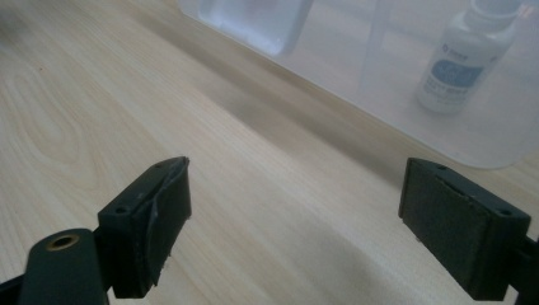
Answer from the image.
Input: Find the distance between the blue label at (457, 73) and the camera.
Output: About 0.147 m
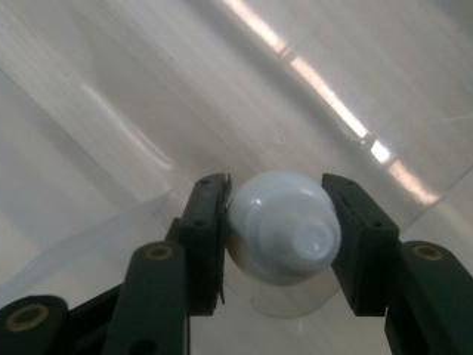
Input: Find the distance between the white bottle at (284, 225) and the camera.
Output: About 0.071 m
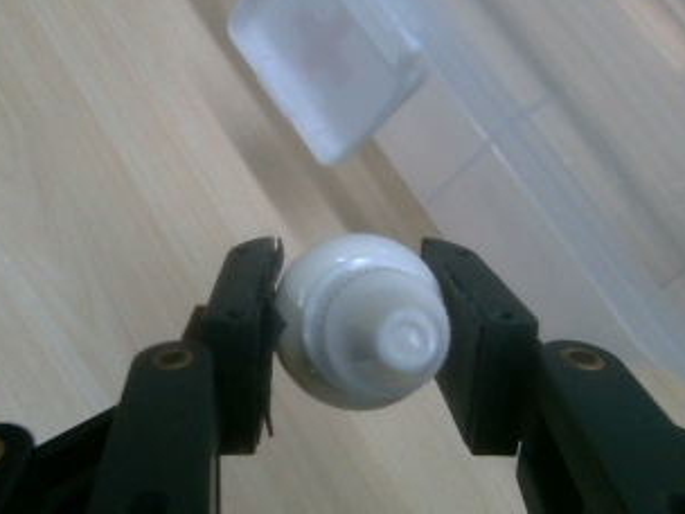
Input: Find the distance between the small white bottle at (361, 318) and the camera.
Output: About 0.071 m
